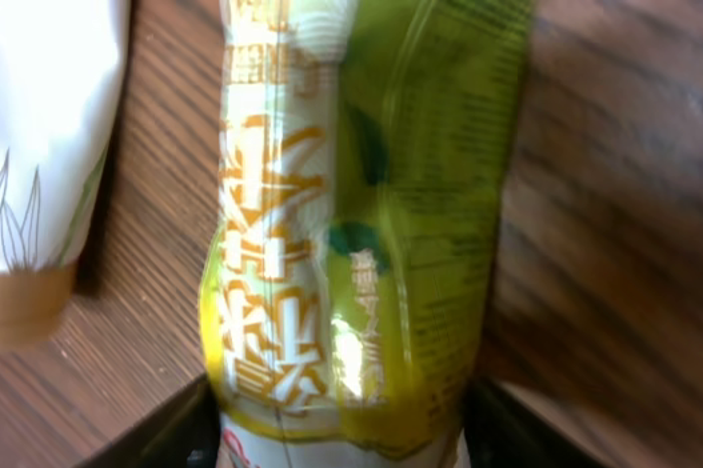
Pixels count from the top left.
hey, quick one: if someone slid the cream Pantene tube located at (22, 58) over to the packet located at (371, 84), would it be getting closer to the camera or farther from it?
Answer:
closer
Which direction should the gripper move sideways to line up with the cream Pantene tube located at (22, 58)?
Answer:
left
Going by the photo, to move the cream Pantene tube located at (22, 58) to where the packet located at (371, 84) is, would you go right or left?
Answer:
right
